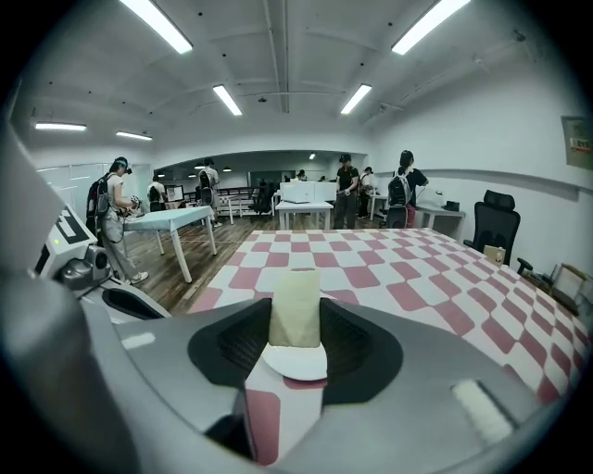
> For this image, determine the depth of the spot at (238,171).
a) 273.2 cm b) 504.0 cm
b
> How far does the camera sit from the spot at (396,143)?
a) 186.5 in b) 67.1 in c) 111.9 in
c
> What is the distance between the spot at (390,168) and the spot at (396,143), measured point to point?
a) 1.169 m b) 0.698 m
b
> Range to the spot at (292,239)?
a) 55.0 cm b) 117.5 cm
a
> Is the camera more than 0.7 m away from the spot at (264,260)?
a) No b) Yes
a
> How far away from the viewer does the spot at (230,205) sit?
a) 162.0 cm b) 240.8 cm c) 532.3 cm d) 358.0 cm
d
